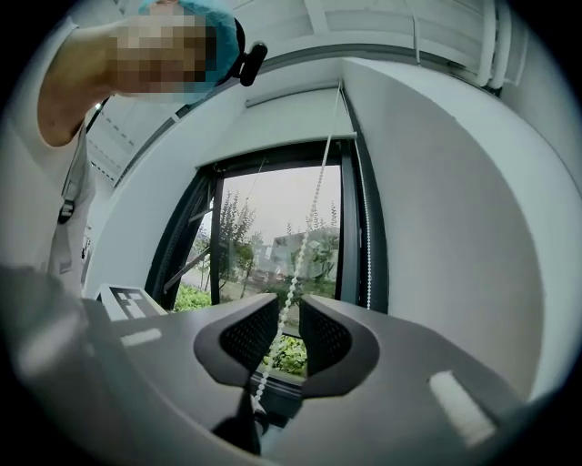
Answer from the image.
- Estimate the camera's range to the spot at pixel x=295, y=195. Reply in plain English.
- From the viewpoint of this photo, the spot at pixel x=295, y=195 is 22.5 in away.
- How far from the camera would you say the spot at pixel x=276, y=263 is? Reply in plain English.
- Looking through the camera, the spot at pixel x=276, y=263 is about 22.2 in away.
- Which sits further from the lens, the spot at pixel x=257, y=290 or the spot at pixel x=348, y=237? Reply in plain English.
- Of the spot at pixel x=348, y=237 and the spot at pixel x=257, y=290, the one with the larger depth is the spot at pixel x=257, y=290.
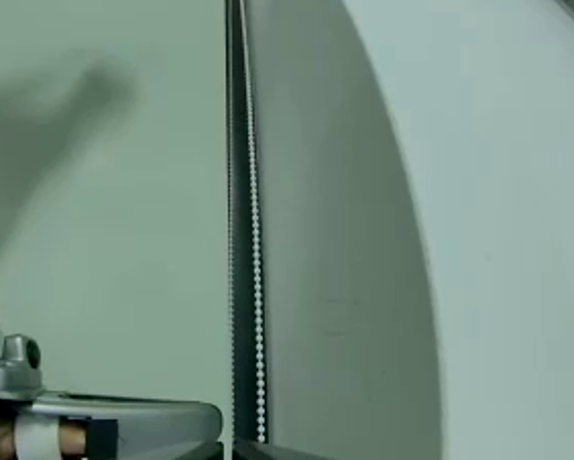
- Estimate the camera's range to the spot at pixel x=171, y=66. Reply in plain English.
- From the viewpoint of this photo, the spot at pixel x=171, y=66 is 14.8 in away.
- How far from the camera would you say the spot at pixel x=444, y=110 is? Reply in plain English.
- Looking through the camera, the spot at pixel x=444, y=110 is about 5.0 in away.
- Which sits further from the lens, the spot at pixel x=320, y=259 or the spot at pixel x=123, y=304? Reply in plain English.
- Of the spot at pixel x=123, y=304 and the spot at pixel x=320, y=259, the one with the larger depth is the spot at pixel x=123, y=304.
